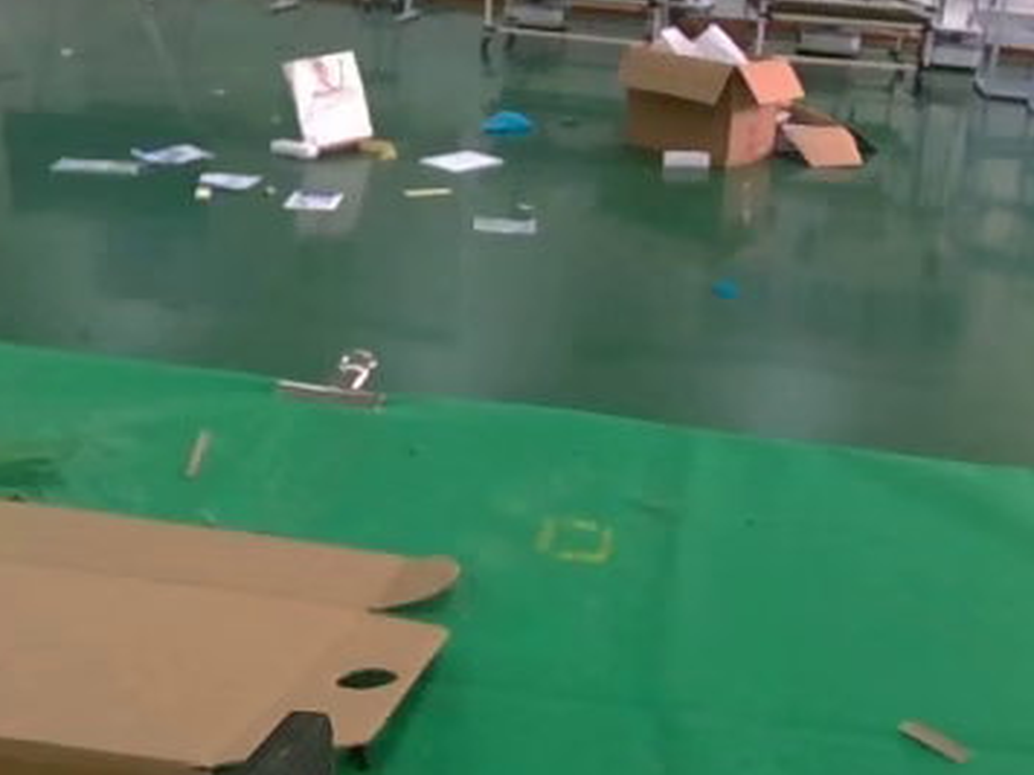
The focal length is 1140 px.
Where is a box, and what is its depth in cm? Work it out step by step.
Pixel: (686, 105)
Edges: (625, 100), (776, 114)
Apparent size = sqrt((776 - 625)**2 + (114 - 100)**2) = 152 px
Real size ~ 57.8 cm
Depth = focal length * real size / apparent size = 1140 * 57.8 / 152 = 433.5 cm
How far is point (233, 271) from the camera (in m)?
3.080
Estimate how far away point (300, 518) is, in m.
0.629
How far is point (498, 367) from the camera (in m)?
2.717
